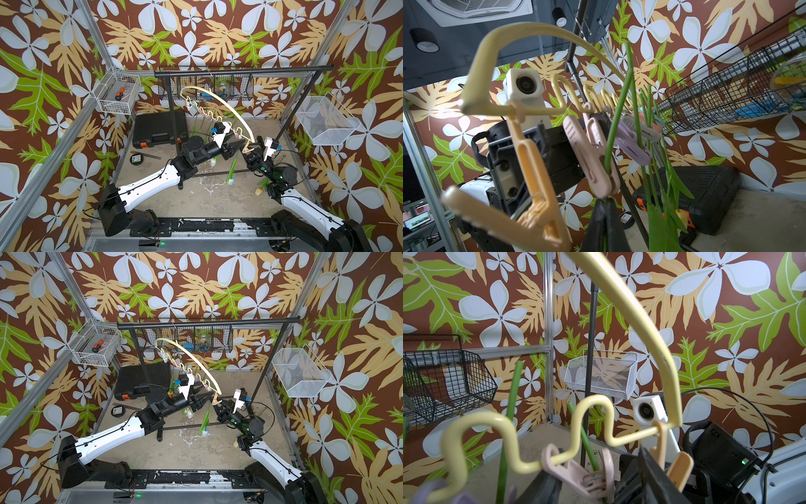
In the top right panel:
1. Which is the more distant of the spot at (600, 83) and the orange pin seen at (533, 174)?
the spot at (600, 83)
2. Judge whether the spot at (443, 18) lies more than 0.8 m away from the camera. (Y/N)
Y
